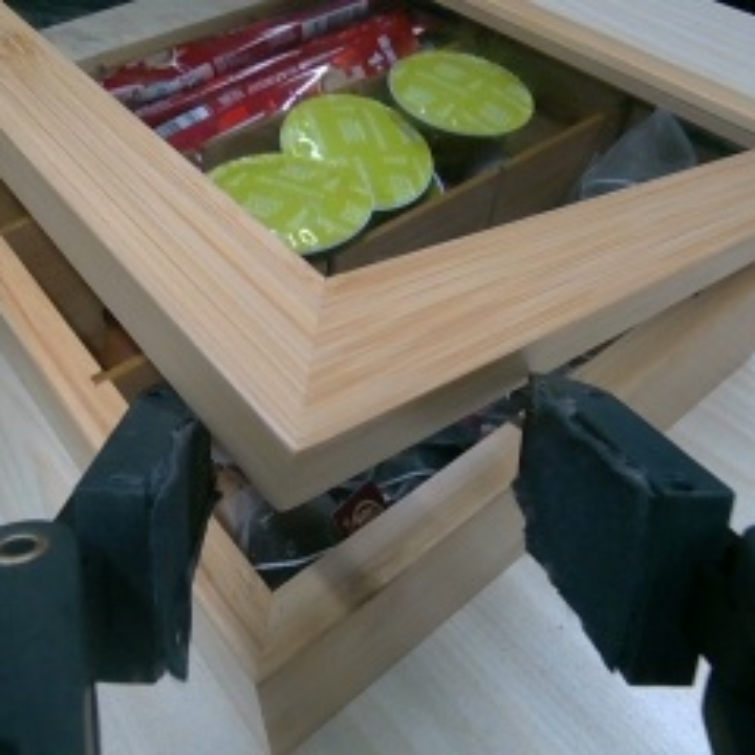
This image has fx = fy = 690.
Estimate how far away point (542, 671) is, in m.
0.192
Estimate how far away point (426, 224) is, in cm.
20.6
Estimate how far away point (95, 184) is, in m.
0.110
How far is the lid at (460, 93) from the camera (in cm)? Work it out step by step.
Physical size ~ 5.4 cm
Endpoints: (387, 83), (533, 104)
Size in the image = sqrt((533 - 387)**2 + (104 - 83)**2) = 148 px
Distance = focal length * physical size / size in the image = 690 * 5.4 / 148 = 25.2 cm
